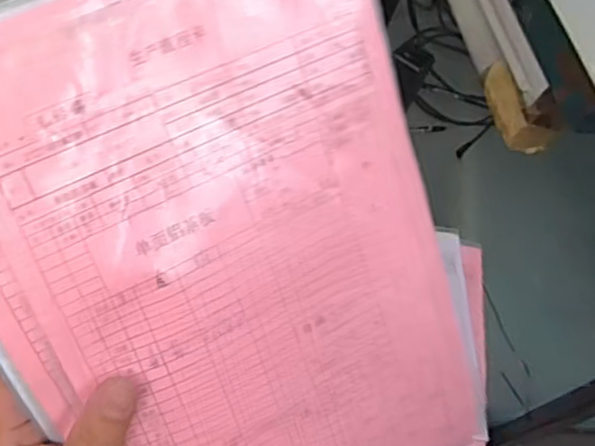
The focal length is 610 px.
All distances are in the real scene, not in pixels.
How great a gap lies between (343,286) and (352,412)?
0.226 feet

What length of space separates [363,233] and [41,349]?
0.565 ft

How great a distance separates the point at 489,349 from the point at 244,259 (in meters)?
0.63

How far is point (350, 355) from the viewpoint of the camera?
1.096ft

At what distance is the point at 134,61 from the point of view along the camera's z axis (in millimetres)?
267

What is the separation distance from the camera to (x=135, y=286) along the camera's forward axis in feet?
0.88

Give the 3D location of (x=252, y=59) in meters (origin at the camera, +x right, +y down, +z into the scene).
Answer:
(-0.022, -0.078, 0.293)

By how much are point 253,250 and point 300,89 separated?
3.25 inches

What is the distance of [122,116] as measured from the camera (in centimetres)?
26.6

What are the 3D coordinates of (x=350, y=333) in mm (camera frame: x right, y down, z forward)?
(26, 59, 333)

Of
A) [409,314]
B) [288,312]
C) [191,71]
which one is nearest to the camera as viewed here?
[191,71]

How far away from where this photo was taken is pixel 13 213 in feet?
0.80

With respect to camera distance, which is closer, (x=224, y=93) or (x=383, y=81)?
(x=224, y=93)

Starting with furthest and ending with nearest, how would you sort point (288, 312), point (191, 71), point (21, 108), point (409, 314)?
point (409, 314)
point (288, 312)
point (191, 71)
point (21, 108)

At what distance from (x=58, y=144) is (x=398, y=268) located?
19.0 centimetres

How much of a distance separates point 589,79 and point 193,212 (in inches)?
7.25

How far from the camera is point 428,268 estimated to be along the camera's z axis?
353mm

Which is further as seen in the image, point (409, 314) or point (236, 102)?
point (409, 314)

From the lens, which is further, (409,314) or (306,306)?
(409,314)

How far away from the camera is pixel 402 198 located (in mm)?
339

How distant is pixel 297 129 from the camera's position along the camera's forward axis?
0.31m

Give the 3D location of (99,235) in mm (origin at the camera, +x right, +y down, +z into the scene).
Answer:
(-88, 6, 261)

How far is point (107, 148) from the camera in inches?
10.34
